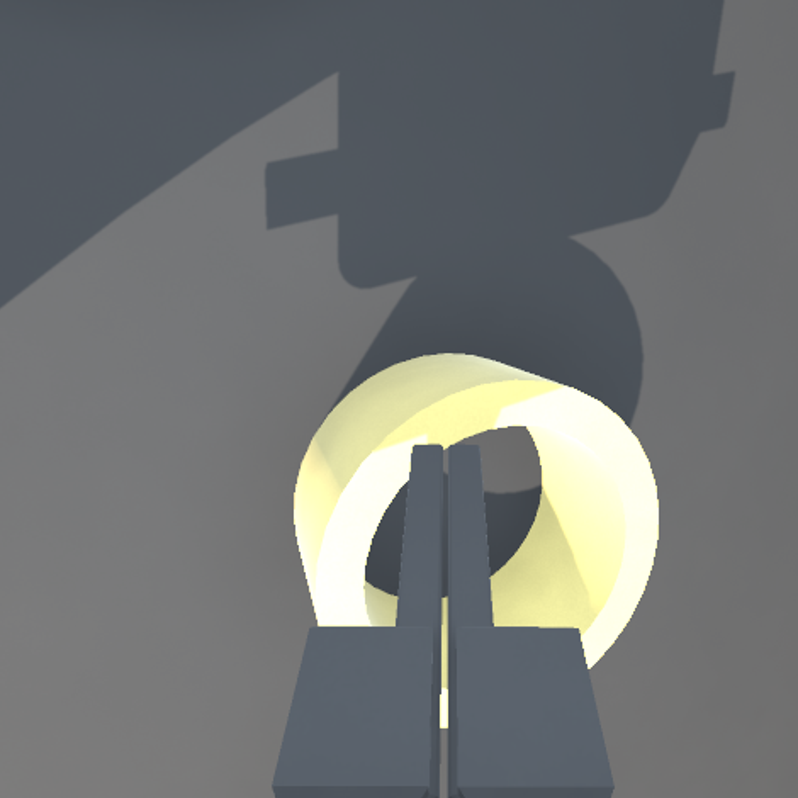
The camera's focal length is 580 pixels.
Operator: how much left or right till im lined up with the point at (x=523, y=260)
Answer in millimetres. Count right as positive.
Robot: 25
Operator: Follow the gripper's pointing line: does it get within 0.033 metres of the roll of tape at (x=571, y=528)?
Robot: Nope.
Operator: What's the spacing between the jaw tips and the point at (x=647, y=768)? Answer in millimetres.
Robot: 228
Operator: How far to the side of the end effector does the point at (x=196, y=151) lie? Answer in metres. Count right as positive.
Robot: -0.064
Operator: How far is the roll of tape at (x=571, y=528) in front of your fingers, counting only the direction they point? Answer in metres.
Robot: 0.046
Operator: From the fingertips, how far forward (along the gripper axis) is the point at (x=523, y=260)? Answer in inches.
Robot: 3.5
